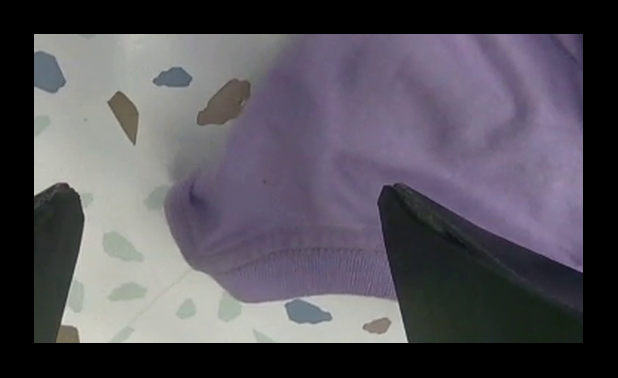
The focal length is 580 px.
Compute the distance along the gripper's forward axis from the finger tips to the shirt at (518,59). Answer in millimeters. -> 33 mm
